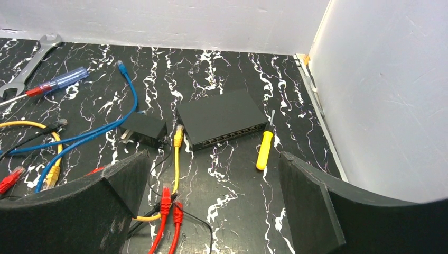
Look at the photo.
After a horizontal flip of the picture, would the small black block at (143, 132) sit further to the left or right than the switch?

right

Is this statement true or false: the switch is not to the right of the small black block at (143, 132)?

false

